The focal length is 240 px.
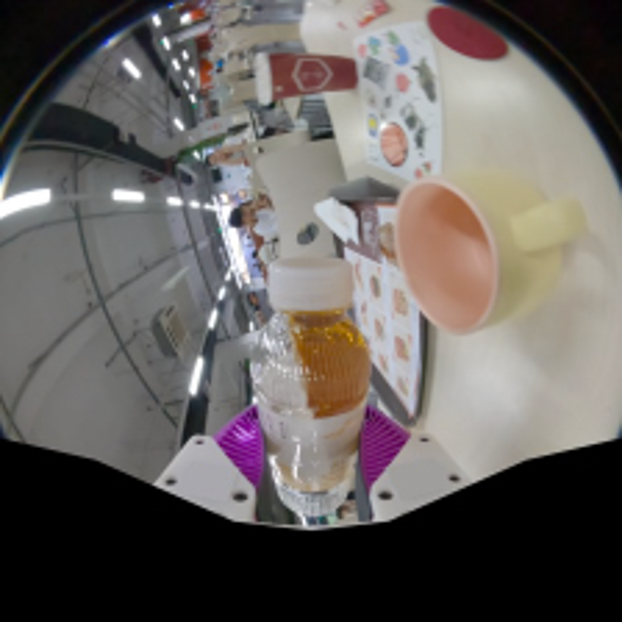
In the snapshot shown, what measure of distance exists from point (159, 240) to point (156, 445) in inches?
194.10

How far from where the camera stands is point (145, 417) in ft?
10.82

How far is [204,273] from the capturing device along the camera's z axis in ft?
23.19

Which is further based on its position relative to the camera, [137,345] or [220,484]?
[137,345]

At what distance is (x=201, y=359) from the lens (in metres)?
4.79

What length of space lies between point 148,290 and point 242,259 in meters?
3.63

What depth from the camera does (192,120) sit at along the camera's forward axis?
4693 millimetres

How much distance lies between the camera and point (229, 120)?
190.99 inches

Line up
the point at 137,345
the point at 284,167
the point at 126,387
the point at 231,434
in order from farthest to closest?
1. the point at 137,345
2. the point at 126,387
3. the point at 284,167
4. the point at 231,434

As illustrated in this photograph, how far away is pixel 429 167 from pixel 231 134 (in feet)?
8.60

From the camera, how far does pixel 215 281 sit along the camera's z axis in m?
7.62

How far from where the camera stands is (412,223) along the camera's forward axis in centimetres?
13.8

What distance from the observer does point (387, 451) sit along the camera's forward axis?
87 mm

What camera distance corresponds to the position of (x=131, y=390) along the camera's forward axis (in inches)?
125.98

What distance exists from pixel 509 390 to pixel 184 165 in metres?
8.41

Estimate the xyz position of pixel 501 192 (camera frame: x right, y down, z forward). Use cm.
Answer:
(8.8, -5.4, 7.5)

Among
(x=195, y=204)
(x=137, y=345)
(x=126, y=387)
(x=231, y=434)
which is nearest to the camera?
(x=231, y=434)

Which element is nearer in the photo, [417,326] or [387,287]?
[417,326]

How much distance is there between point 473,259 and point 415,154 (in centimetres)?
13.0

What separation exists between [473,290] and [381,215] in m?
0.20

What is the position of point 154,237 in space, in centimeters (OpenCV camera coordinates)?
(-398.4, -184.5, 499.6)

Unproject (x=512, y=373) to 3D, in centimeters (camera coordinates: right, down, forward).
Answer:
(18.1, 5.7, 15.4)
